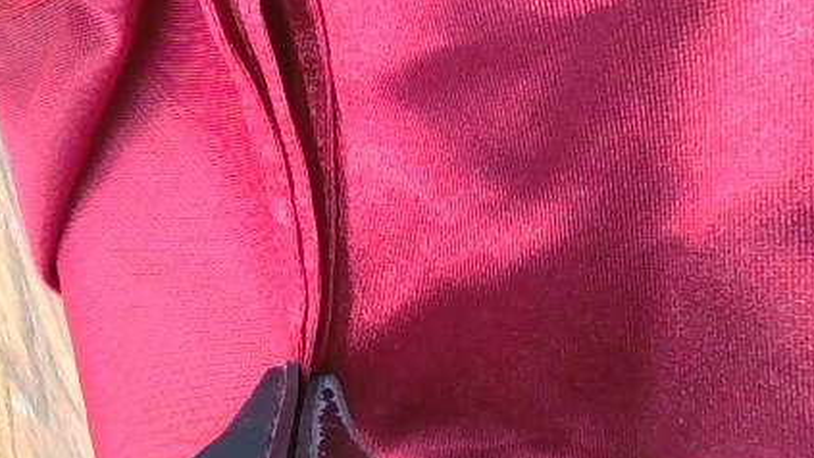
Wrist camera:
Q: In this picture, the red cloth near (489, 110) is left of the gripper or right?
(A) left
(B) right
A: (B)
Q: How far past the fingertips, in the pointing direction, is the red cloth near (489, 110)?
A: 1.6 cm
